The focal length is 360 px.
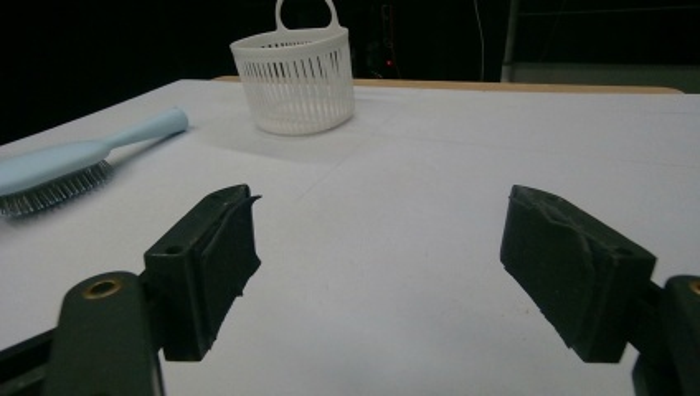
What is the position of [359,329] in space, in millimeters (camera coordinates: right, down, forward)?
(5, 66, 180)

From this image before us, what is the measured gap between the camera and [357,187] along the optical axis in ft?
0.952

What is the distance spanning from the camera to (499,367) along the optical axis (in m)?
0.155

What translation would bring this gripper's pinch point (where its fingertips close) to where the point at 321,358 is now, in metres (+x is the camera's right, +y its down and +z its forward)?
(-0.022, 0.069, 0.056)

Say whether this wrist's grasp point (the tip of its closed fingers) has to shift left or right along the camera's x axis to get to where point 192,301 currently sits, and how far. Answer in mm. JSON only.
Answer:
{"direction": "left", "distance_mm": 38}

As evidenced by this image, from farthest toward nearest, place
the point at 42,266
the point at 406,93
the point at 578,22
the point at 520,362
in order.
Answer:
the point at 578,22 → the point at 406,93 → the point at 42,266 → the point at 520,362

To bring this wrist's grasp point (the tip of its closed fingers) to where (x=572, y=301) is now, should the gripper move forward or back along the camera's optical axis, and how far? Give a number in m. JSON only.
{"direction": "back", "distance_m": 0.037}

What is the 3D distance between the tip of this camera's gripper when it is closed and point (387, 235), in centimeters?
12.7

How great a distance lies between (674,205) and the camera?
227mm

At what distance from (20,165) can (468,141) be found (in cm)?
39.7

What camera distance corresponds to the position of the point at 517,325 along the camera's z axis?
0.170 metres

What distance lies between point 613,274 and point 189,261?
7.7 centimetres

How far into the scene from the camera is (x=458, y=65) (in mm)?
1630

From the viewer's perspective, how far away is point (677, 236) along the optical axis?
0.205 m

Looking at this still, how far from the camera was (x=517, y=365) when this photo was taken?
0.155m

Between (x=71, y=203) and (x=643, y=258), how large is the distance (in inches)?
16.04

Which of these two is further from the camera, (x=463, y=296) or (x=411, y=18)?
(x=411, y=18)

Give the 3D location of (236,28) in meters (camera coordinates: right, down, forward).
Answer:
(-0.421, -0.632, 1.335)

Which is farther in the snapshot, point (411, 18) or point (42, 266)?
point (411, 18)

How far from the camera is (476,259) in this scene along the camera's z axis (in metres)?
0.209

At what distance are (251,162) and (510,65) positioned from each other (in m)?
1.493

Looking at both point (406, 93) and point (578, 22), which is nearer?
point (406, 93)

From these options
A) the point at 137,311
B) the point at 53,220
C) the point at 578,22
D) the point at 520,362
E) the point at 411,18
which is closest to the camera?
the point at 137,311

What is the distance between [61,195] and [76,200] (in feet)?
0.044

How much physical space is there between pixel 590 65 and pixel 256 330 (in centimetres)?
164.5

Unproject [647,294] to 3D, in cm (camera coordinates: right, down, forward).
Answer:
(5.5, 1.8, 6.6)

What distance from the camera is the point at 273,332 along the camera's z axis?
0.602 feet
